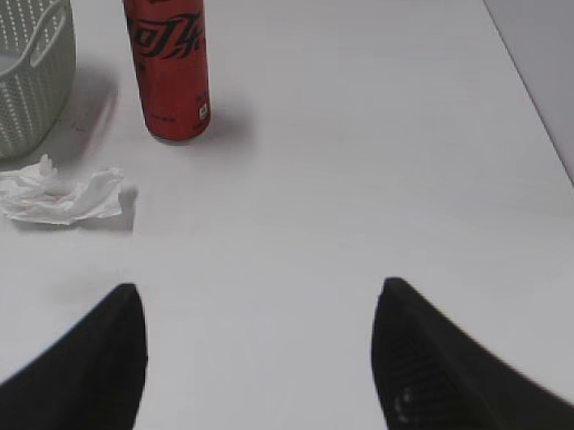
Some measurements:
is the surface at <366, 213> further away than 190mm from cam Yes.
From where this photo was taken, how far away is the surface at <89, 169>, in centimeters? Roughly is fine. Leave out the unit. 45
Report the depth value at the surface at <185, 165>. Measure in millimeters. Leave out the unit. 463
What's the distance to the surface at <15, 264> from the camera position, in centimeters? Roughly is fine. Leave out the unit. 39
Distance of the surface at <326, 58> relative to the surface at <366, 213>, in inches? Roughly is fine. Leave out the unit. 8
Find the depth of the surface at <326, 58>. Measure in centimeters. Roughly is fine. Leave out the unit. 57
